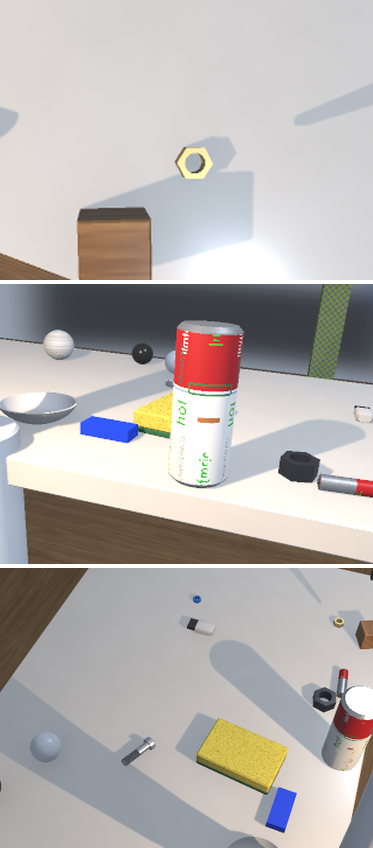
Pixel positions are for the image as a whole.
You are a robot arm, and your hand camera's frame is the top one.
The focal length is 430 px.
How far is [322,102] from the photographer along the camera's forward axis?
249mm

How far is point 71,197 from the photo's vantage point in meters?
0.22

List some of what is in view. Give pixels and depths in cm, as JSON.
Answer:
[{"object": "block", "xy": [114, 250], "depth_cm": 19.5}, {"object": "nut", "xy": [203, 167], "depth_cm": 23.1}]

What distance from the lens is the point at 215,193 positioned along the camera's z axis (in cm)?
23.9

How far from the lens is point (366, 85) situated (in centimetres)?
25.3

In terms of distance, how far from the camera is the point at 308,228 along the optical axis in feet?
0.82

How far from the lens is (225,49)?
0.24 m
